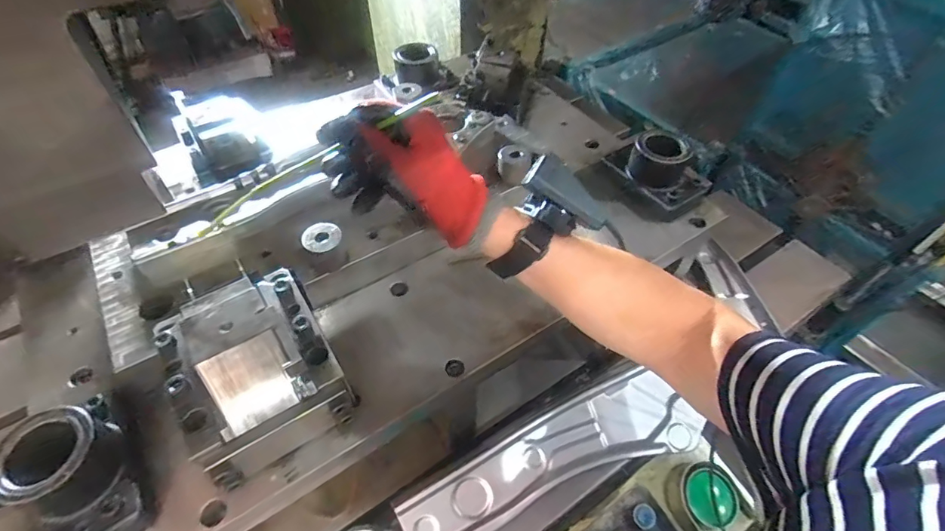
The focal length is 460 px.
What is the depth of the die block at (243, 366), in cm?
41.8
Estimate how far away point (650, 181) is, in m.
0.589
